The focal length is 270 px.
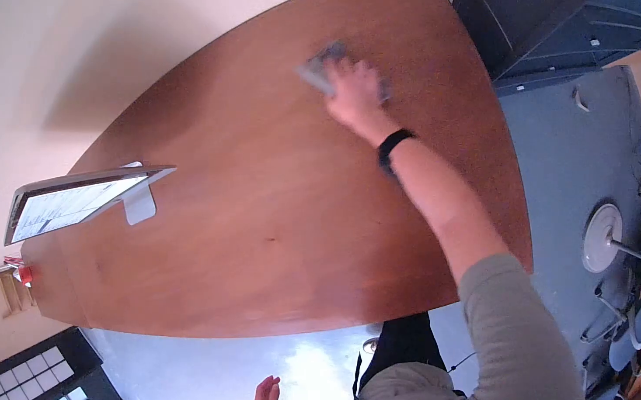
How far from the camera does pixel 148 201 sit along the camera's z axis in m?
0.695

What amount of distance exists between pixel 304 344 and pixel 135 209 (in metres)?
1.195

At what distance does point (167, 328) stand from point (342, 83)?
43.76 inches

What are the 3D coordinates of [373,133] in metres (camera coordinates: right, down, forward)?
(0.090, -0.112, 0.441)

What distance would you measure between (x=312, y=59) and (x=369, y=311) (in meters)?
0.559

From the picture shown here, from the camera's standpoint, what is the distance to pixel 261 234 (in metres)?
0.612

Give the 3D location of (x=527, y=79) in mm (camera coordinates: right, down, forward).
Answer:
(1040, -607, 938)

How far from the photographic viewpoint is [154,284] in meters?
0.806

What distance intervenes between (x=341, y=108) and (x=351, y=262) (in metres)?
0.315

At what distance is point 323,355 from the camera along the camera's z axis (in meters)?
1.450

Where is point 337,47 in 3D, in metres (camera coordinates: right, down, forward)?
(0.036, -0.312, 0.486)

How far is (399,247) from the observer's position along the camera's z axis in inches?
21.17

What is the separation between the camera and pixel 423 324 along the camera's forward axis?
71.1 cm

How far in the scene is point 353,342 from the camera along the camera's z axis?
4.645 ft

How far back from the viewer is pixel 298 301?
0.609 metres

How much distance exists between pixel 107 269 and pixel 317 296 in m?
1.056

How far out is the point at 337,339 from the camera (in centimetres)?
141.5

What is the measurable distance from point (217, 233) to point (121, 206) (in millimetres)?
431
